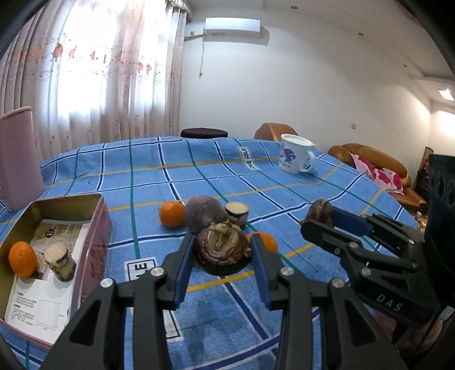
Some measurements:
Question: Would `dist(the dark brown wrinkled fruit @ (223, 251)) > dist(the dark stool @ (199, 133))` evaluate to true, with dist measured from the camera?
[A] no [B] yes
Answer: [A]

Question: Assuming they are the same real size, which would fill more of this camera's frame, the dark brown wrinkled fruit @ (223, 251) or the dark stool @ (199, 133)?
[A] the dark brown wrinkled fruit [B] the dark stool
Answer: [A]

